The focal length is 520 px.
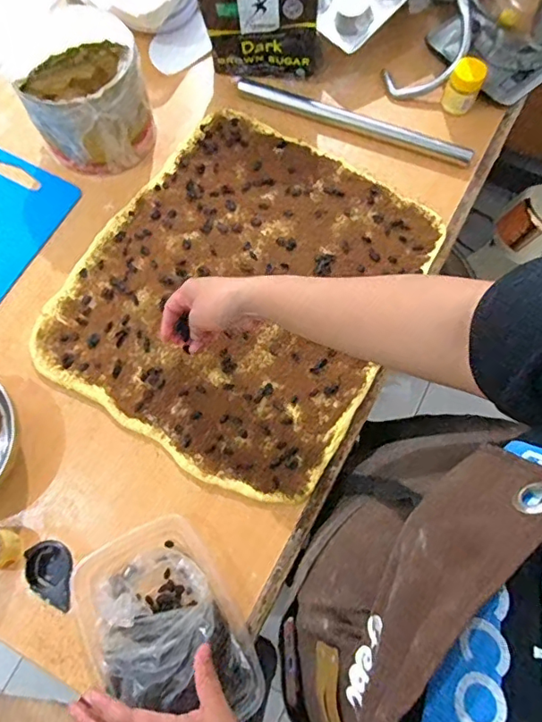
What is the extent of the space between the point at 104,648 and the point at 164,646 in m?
0.06

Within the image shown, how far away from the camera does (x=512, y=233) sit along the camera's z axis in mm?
1084

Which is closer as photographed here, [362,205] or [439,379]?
[439,379]

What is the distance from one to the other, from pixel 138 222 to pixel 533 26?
0.57 metres

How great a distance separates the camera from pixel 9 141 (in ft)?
2.41

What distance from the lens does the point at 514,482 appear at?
0.792 feet

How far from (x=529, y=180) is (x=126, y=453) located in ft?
4.49

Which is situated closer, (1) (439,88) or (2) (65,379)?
(2) (65,379)

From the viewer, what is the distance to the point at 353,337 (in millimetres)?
457

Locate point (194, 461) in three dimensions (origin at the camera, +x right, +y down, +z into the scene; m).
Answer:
(-0.088, 0.116, 0.597)

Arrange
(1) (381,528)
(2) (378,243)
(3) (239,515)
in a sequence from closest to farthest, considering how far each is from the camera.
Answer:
(1) (381,528) < (3) (239,515) < (2) (378,243)

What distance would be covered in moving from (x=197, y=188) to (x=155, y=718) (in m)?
0.60

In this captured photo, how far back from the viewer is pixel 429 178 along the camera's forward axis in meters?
0.72

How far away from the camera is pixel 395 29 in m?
0.75

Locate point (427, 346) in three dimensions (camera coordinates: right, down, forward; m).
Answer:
(0.128, -0.012, 0.421)

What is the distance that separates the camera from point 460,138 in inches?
28.66

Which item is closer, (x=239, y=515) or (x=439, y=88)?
(x=239, y=515)

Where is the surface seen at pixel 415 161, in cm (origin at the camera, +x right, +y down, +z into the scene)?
(20.3, -28.2, 72.6)

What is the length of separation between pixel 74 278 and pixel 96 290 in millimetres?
34

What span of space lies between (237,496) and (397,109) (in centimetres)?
58.0

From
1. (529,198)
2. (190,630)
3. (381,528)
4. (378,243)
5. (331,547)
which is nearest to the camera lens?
(381,528)

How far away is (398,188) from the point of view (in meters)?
0.71

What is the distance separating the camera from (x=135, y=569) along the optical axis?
1.834ft
